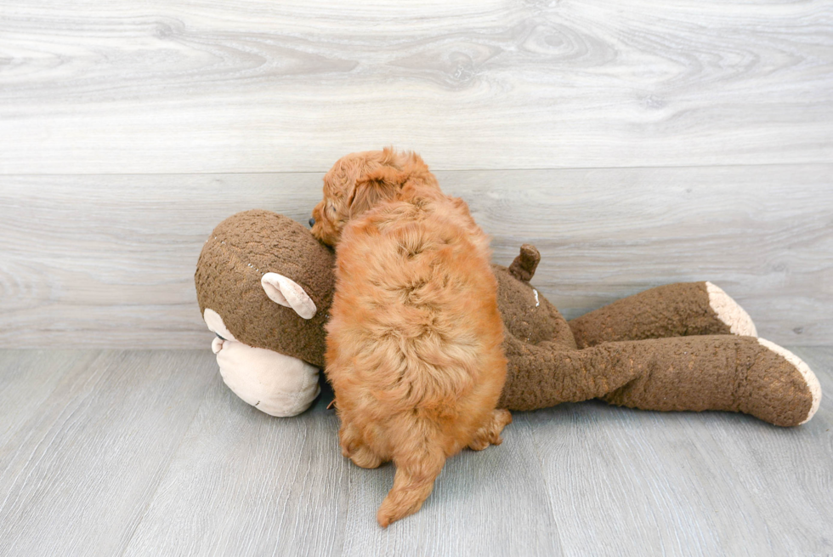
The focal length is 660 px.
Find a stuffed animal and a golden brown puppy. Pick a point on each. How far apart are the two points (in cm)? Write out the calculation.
Stuffed animal: pixel (539, 342), depth ~ 66.1 cm
Golden brown puppy: pixel (409, 322), depth ~ 51.0 cm
Offset across the image ~ 13.1 cm
Depth offset = 66.1 - 51.0 = 15.1 cm
Distance = sqrt(offset across the image**2 + depth offset**2) = sqrt(13.1**2 + 15.1**2) = 20.0 cm
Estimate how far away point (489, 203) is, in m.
0.70
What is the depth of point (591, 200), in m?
0.71
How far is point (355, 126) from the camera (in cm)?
67.7
